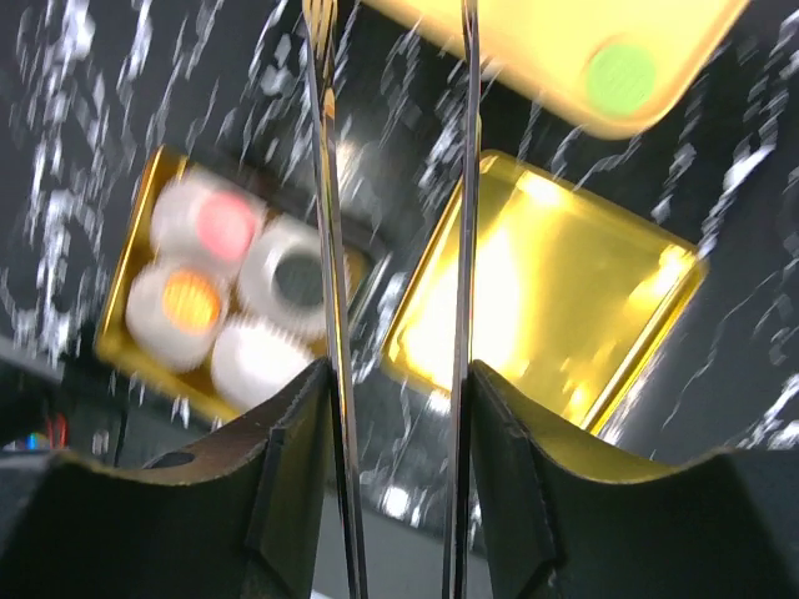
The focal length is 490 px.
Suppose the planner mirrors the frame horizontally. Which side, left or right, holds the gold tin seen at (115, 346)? right
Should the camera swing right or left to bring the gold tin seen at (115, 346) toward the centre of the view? left
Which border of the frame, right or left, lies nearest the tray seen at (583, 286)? right
